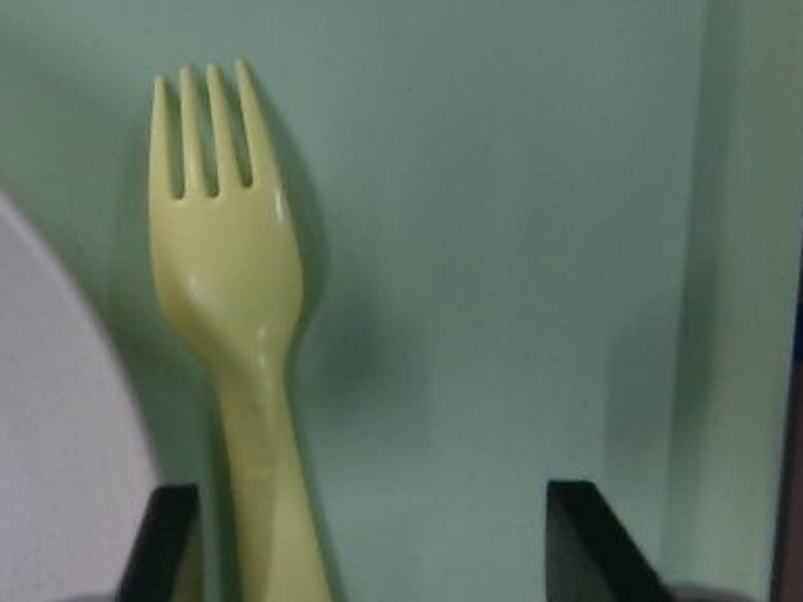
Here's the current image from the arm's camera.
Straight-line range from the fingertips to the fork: 5.1 centimeters.
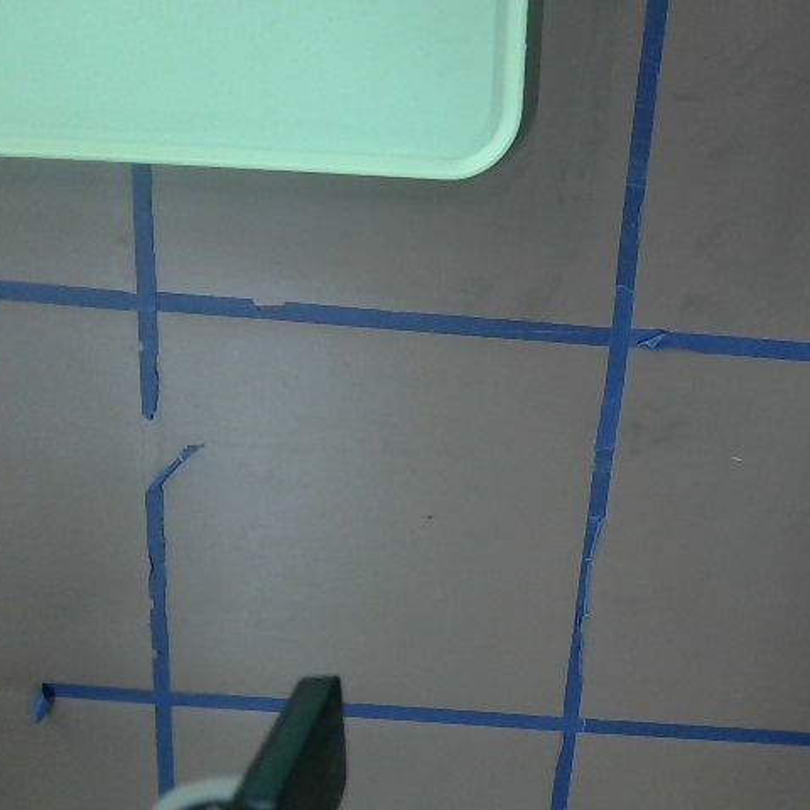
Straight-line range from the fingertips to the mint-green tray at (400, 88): 30.4 centimeters.
